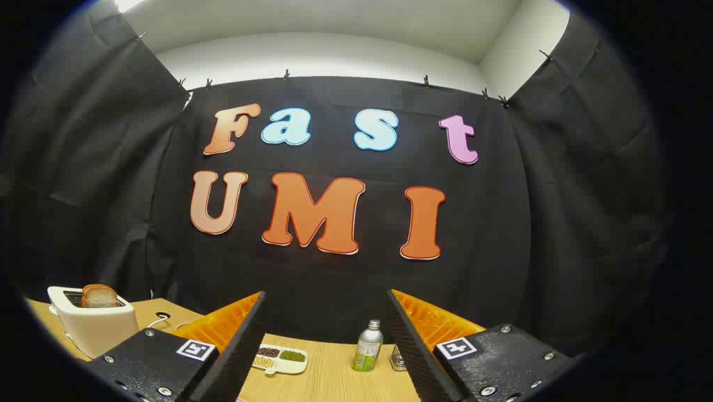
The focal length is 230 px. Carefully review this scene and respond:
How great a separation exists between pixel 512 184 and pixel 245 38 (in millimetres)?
2832

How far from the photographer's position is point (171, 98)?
1.049m

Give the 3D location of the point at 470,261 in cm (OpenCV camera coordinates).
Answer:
(45.8, 26.9, 80.9)

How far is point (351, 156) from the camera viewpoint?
3.157 feet

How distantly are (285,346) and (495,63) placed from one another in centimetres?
295.5

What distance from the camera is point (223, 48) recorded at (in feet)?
5.196

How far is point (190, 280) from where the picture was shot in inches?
31.30

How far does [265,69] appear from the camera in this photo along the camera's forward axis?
1.497 metres

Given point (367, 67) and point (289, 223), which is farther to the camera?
point (367, 67)

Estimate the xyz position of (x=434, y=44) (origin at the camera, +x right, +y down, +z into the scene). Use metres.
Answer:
(0.902, -1.882, 1.797)

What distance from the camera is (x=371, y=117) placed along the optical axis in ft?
3.529

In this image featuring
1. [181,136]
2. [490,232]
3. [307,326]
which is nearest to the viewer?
[307,326]

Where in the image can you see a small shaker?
(397, 358)

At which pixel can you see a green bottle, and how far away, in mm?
(368, 346), 437 mm

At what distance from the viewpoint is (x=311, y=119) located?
1056mm

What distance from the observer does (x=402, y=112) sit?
3.624 ft

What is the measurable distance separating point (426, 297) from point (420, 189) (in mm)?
478

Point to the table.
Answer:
(330, 386)

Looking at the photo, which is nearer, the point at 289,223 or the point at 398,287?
the point at 398,287

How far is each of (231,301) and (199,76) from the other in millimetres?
2097
